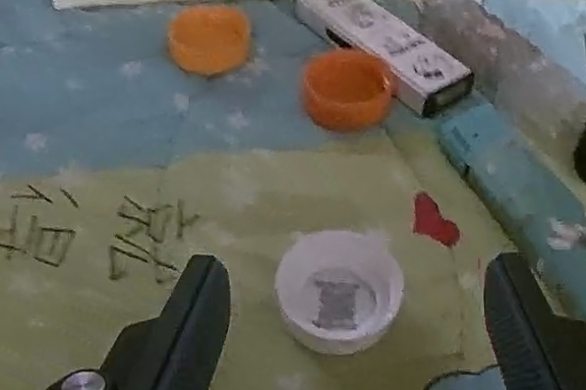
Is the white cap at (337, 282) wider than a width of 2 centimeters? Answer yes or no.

yes

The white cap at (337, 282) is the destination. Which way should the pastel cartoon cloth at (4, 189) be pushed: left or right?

right

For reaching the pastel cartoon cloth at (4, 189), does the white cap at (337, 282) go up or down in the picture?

up

